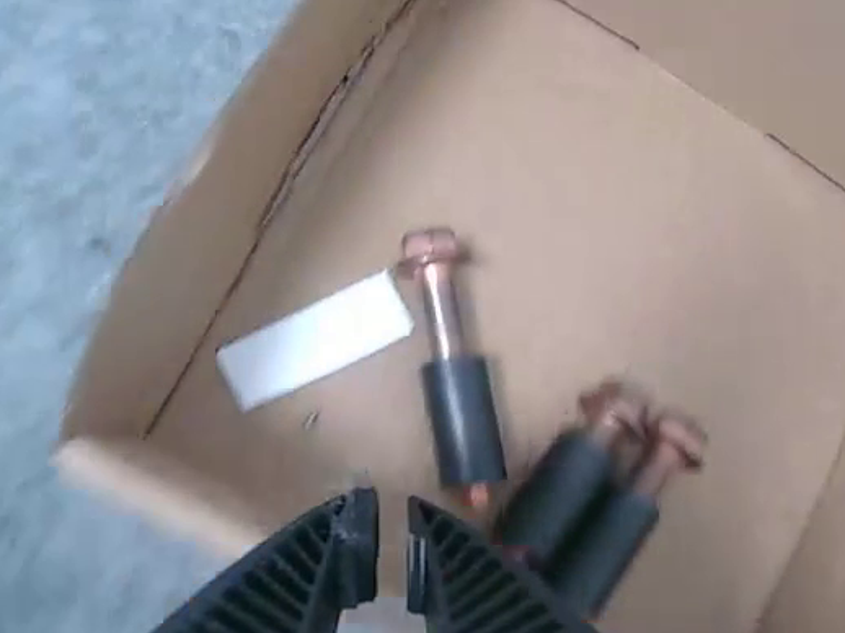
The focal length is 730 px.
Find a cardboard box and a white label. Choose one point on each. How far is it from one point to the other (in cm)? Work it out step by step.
Cardboard box: at (685, 225), depth ≈ 22.8 cm
White label: at (318, 340), depth ≈ 19.9 cm
Difference across the image ≈ 11.5 cm
Depth difference = 22.8 - 19.9 = 2.9 cm
Straight-line distance = √(difference across the image² + depth difference²) = √(11.5² + 2.9²) = 11.9 cm
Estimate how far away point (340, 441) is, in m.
0.199
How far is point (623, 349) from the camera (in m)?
0.221
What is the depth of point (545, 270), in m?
0.217
